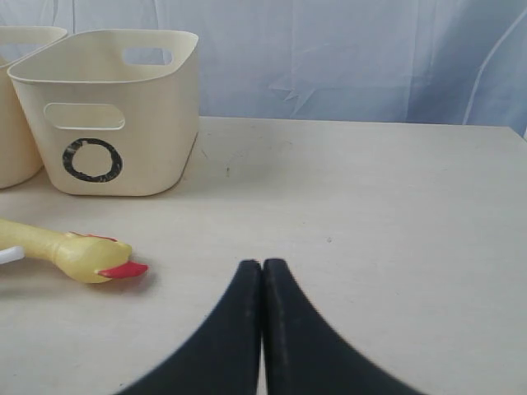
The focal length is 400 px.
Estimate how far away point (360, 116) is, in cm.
81.2
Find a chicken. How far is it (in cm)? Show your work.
Location: (90, 258)
Edges: (68, 275), (75, 234)
Size in pixels = sqrt((75 - 68)^2 + (275 - 234)^2) = 42 px
True size: about 3.7 cm
Distance = focal length * true size / size in pixels = 400 * 3.7 / 42 = 35.2 cm
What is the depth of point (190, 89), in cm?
51.9
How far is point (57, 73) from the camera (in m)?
0.508
